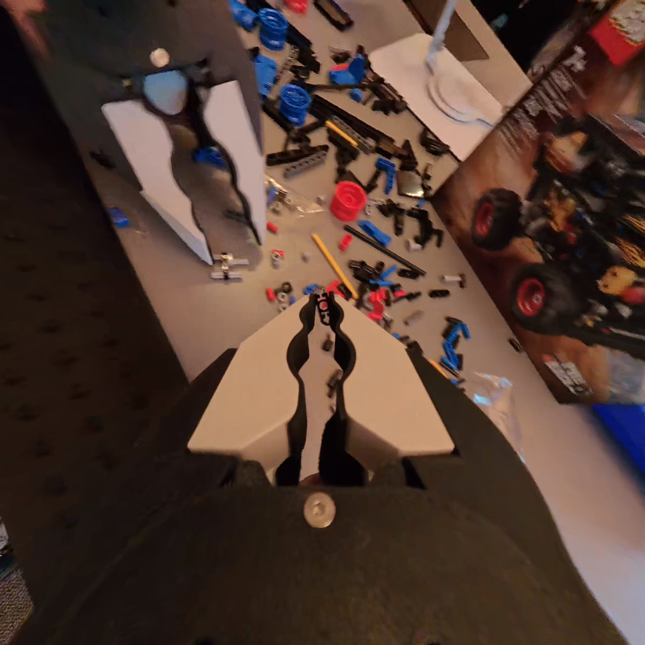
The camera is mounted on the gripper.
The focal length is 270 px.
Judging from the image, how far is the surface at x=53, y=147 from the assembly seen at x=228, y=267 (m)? 0.145 m.
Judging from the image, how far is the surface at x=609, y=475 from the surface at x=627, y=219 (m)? 0.253 m.
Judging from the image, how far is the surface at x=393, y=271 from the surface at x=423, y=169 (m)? 0.155 m.
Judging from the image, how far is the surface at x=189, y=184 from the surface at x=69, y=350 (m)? 0.159 m.
